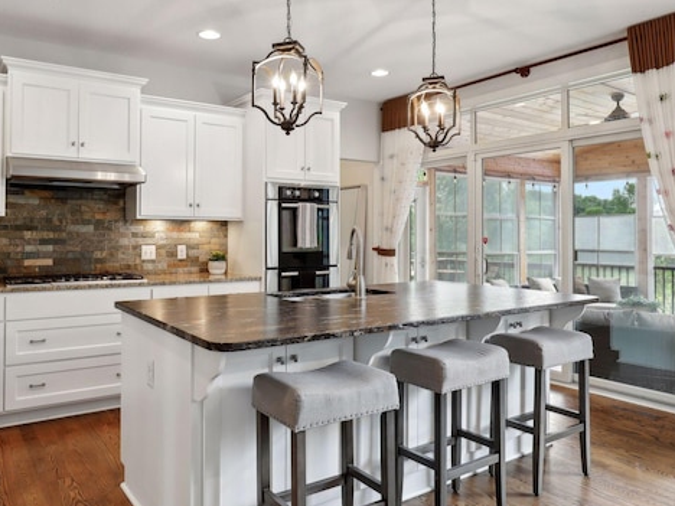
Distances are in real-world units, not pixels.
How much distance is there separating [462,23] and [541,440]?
109 inches

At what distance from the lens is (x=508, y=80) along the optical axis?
4920 millimetres

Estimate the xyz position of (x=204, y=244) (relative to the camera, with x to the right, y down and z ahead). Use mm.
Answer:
(-1219, -81, 4799)

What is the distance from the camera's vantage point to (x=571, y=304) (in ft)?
9.63

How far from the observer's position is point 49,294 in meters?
3.42

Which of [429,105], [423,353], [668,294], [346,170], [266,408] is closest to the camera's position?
[266,408]

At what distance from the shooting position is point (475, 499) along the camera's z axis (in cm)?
261

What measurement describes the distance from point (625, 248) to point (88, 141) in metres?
4.08

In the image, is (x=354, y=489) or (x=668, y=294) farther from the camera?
(x=668, y=294)

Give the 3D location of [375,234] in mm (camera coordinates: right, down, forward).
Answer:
(422, -218, 6131)

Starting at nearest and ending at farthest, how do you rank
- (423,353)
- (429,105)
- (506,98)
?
(423,353) < (429,105) < (506,98)

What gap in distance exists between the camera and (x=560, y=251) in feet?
15.3

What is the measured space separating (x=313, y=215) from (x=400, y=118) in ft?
5.74

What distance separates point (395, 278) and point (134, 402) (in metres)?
3.92

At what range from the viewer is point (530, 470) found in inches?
116

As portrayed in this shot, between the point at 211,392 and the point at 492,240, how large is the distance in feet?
12.6

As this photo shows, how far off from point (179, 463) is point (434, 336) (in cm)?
131

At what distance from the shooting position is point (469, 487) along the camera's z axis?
2.73 meters

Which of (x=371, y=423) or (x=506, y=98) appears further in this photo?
(x=506, y=98)

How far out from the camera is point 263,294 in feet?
9.64

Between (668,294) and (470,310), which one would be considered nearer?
(470,310)

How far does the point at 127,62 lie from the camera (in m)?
4.31

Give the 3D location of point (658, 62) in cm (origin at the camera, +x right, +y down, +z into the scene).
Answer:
(215, -129, 378)
